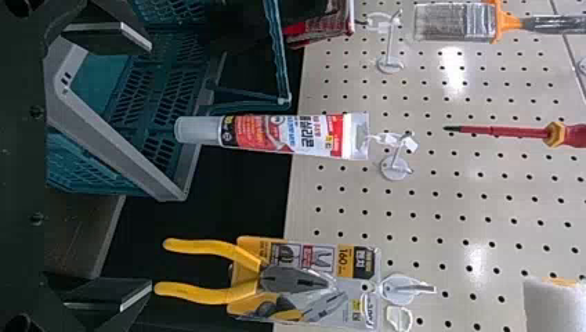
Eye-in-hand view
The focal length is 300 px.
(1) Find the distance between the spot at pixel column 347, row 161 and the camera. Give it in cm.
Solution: 40.6cm
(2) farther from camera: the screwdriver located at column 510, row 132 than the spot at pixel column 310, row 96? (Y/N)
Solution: N
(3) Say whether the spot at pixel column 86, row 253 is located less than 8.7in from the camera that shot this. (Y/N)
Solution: N
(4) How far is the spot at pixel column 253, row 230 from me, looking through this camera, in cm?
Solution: 41.6cm
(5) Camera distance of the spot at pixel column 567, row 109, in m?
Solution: 0.409m
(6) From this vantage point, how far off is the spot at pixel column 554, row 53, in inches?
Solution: 17.8in
